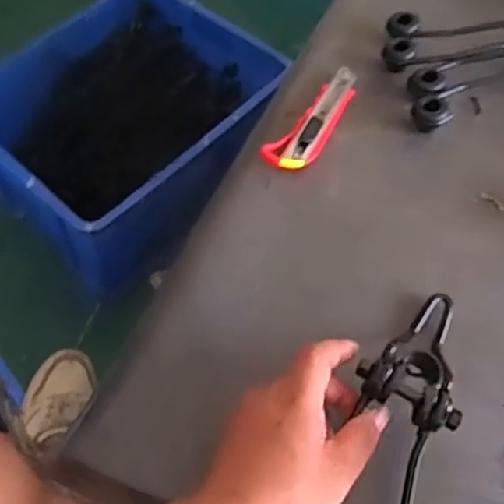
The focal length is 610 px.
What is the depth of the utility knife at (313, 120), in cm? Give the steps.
Edges: (355, 75), (267, 163)
Real span parallel to the image plane ≈ 12.5 cm
Span in pixels = √((355 − 267)² + (163 − 75)²) = 124 px
Depth = focal length × real span / span in pixels = 610 × 12.5 / 124 = 61.5 cm
